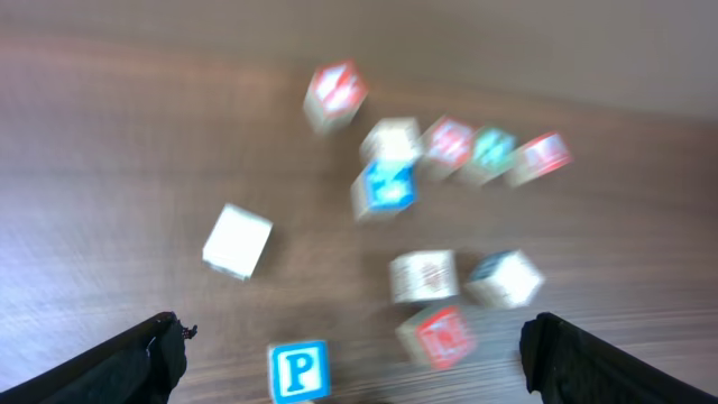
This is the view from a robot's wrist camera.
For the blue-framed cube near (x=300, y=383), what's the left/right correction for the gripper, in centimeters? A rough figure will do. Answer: 3 cm left, approximately.
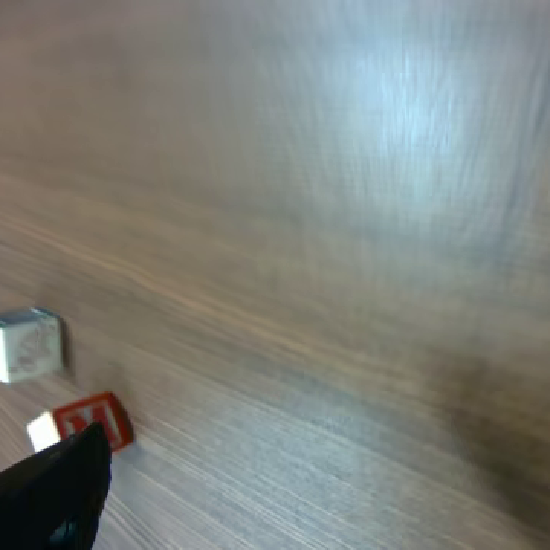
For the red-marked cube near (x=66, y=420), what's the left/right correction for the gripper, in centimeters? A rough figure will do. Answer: 13 cm left, approximately.
